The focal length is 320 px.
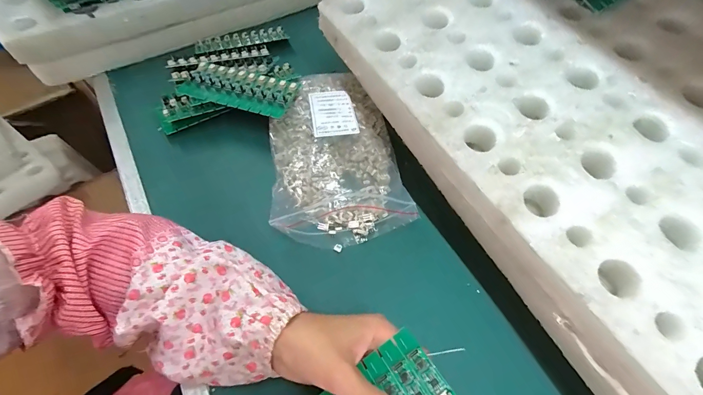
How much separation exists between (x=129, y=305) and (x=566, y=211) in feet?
1.105

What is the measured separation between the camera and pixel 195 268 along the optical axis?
0.253m

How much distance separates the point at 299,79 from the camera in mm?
415

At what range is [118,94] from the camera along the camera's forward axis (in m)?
0.453

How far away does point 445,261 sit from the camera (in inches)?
13.38

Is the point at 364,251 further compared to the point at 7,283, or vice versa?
the point at 364,251

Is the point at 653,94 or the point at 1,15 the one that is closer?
the point at 653,94

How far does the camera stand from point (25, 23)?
0.402 meters

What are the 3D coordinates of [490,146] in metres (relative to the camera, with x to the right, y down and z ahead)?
(0.117, -0.043, 0.272)

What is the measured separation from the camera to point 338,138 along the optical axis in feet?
1.310

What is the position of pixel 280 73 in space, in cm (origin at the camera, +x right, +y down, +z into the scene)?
(-9.4, -16.4, 42.6)

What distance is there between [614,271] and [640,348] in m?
0.048

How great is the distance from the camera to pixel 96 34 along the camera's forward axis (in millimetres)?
434

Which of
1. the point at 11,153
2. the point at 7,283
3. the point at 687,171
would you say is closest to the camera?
the point at 7,283

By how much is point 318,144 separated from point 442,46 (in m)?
0.172

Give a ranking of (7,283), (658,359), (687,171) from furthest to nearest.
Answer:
(687,171) > (7,283) > (658,359)

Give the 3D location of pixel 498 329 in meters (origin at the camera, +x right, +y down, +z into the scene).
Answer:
(0.144, 0.129, 0.316)

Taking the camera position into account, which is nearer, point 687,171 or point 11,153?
point 687,171

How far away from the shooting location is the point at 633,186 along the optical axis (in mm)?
246

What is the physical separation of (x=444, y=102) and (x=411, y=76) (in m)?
0.042

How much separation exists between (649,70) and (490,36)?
0.145 metres

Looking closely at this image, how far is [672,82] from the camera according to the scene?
29.0 centimetres

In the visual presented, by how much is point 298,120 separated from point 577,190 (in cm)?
29.3
